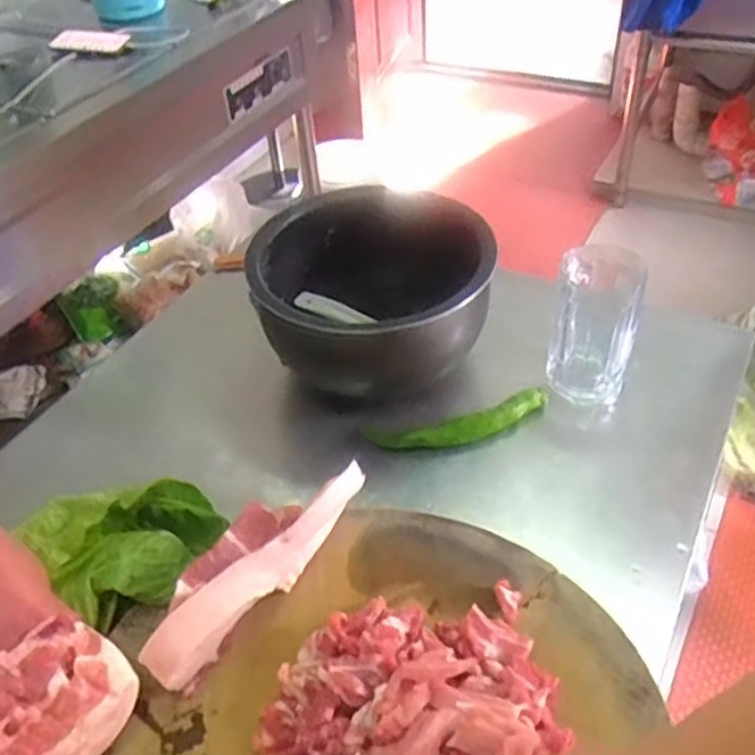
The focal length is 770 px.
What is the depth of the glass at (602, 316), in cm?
71.5
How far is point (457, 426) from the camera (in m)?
0.68
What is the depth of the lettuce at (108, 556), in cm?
55.2
